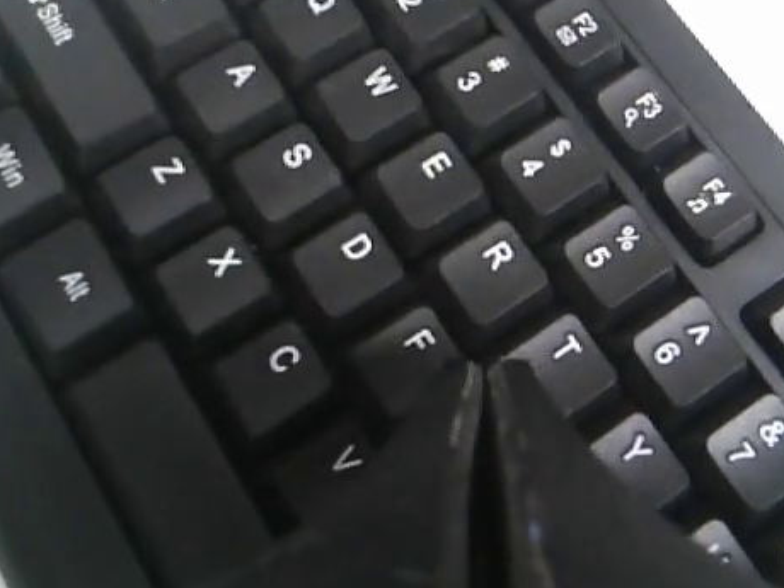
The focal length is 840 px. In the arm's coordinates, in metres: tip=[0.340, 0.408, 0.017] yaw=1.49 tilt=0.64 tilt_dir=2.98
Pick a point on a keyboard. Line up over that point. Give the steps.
Keyboard: at (290, 126)
Going straight down, the gripper lands at: (477, 468)
Gap right in the image ≈ -0.032 m
Gap up in the image ≈ 0.056 m
Image right, in the arm's axes = (cos(yaw), sin(yaw)) = (cos(1.49), sin(1.49)) = (0.081, 0.997)
Image up, in the arm's axes = (-sin(yaw), cos(yaw)) = (-0.997, 0.081)
Move = gap right × image right + gap up × image up = -0.032 × (0.081, 0.997) + 0.056 × (-0.997, 0.081) = (-0.058, -0.027) m
Target = tip + move = (0.340, 0.408) + (-0.058, -0.027) = (0.282, 0.381) m
Length of the move = √((-0.058)² + (-0.027)²) = 0.064 m
Lined up already (within 0.02 m)? 0.064 ≥ 0.02, so no
